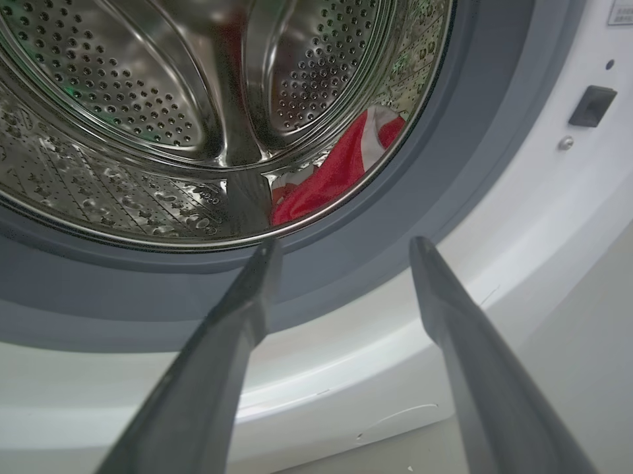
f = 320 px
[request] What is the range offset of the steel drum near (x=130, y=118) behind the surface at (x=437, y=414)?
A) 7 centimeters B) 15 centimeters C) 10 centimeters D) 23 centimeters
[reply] A) 7 centimeters
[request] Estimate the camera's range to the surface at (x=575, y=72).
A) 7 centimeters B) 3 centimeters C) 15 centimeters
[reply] C) 15 centimeters
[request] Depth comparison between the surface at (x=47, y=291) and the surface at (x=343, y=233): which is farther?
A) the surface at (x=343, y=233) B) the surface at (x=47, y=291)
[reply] A) the surface at (x=343, y=233)
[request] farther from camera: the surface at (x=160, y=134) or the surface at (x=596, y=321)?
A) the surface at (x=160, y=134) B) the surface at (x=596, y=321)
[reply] B) the surface at (x=596, y=321)
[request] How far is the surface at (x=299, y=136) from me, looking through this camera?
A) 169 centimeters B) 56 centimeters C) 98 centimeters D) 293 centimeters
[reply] B) 56 centimeters
